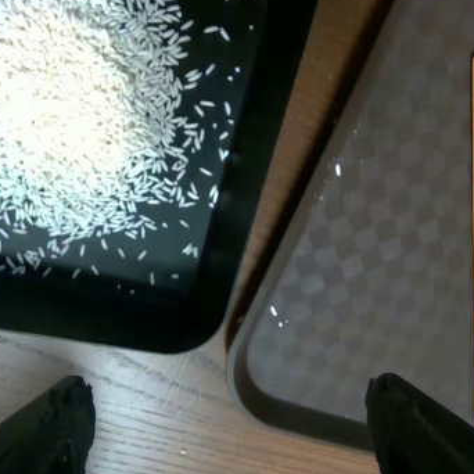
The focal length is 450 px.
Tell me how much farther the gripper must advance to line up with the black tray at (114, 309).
About 12.0 centimeters.
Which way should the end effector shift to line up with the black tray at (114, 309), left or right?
Left.
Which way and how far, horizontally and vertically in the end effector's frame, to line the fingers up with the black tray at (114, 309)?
5.7 centimeters left, 6.1 centimeters down.
